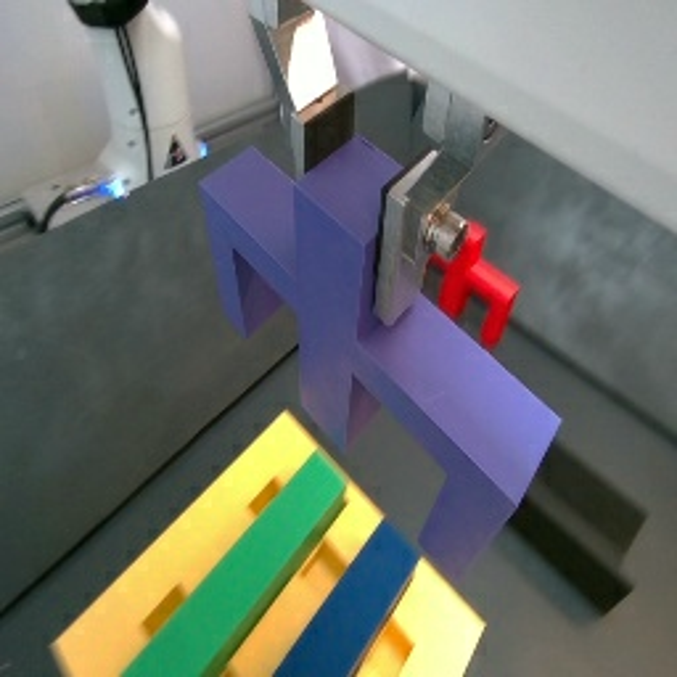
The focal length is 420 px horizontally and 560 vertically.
Need depth of the point at column 673, row 461 from the camera.
approximately 0.50m

I'd like the distance from the camera to the point at column 424, row 204.
approximately 0.11m

Find the distance between the point at column 620, row 398 and the point at column 424, row 204.
approximately 0.57m

please estimate depth for the point at column 30, row 337
approximately 0.37m

Depth of the point at column 379, row 469 minus depth of the point at column 120, row 612?
approximately 0.15m

Could you check which is nearer to the camera, the point at column 620, row 398 or the point at column 178, row 191?
the point at column 178, row 191

